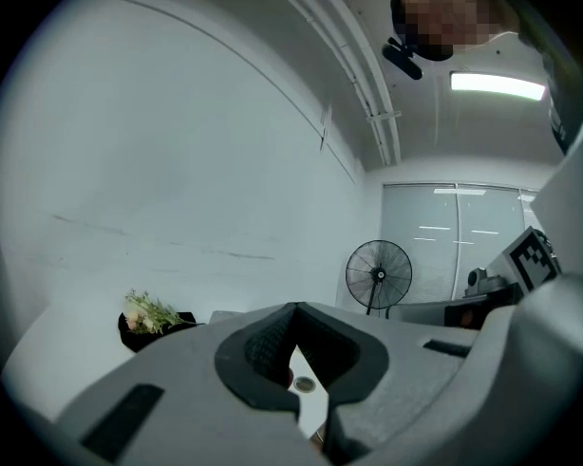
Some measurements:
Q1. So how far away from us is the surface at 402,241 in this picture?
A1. 1.659 meters.

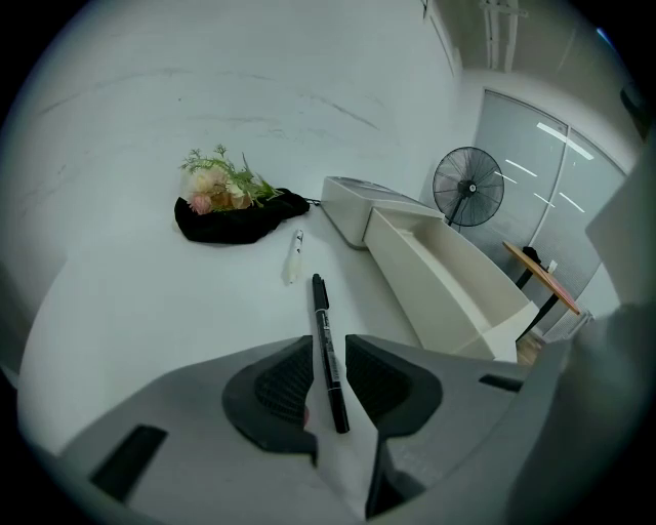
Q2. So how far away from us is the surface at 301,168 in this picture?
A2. 0.424 meters.

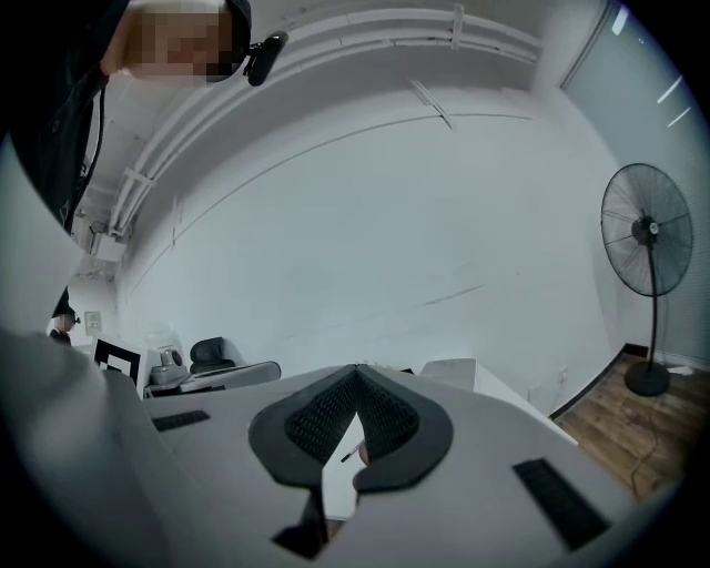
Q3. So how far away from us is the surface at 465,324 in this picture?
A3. 0.684 meters.

